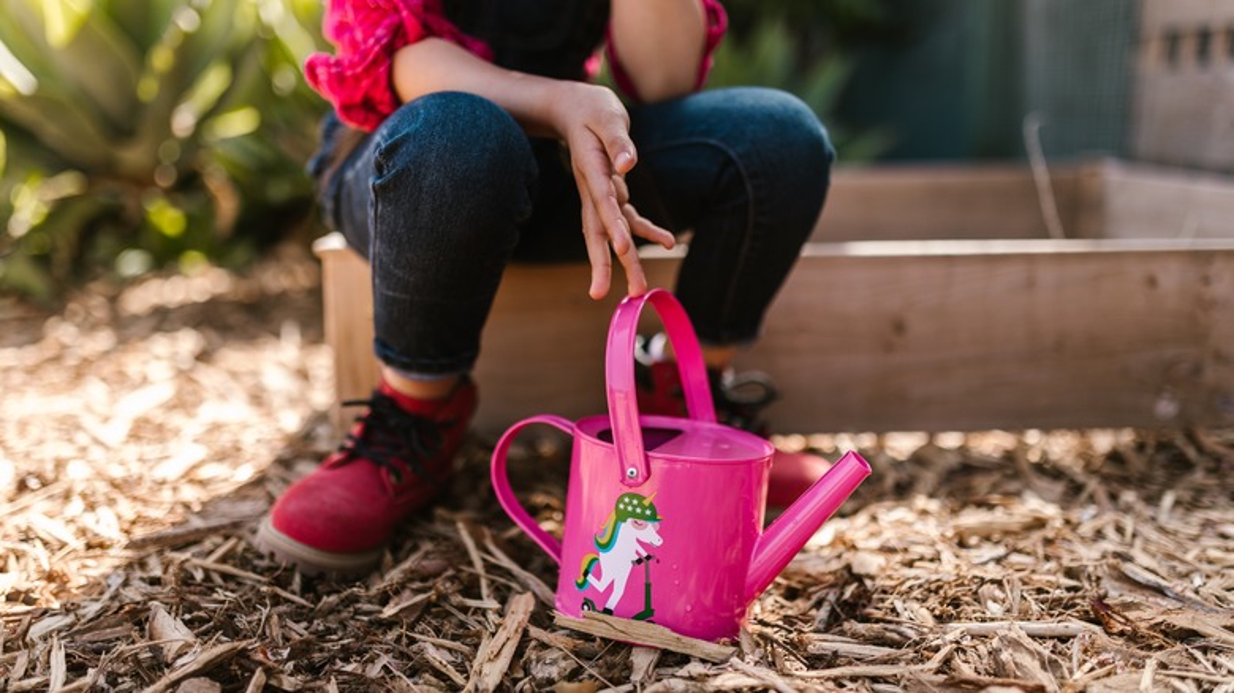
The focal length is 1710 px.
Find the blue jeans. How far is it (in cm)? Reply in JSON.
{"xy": [530, 212], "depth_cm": 107.7}
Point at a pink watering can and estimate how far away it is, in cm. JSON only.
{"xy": [669, 499], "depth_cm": 95.9}
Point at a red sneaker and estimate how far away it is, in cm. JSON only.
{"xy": [369, 483], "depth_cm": 112.3}
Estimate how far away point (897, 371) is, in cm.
135.9
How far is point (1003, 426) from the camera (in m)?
1.366
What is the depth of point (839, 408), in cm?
136.4
